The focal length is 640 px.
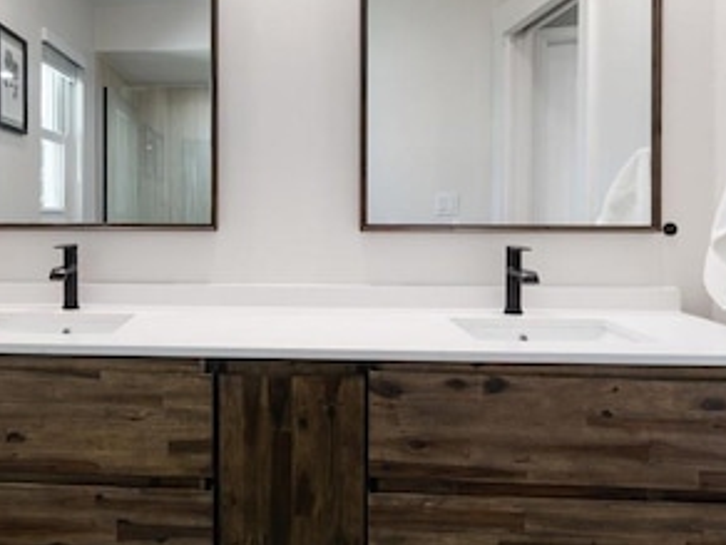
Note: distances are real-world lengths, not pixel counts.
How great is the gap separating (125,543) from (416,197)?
45.3 inches

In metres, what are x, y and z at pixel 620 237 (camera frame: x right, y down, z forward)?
(0.68, -0.11, 1.96)

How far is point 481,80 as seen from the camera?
1.84 metres

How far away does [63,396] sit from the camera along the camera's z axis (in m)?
1.26

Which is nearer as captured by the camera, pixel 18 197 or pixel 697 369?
pixel 697 369

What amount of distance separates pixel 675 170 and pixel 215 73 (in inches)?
51.4

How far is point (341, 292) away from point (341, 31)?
2.46 feet

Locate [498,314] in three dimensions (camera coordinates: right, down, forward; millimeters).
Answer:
(335, 104, 1848)

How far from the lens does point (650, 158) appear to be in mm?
1934

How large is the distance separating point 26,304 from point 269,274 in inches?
28.4

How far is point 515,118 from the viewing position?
1860 millimetres

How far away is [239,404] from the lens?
1315 mm

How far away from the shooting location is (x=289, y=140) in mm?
1817

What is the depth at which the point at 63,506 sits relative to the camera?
50.0 inches

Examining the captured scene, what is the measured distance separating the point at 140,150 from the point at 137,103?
0.14 metres

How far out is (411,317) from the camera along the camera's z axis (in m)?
1.76

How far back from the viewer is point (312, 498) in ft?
4.42

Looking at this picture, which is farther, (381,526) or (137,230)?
(137,230)

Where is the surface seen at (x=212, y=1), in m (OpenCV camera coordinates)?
(-0.44, -0.78, 1.72)

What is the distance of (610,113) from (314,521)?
4.41ft

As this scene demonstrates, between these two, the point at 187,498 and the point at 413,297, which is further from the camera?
the point at 413,297
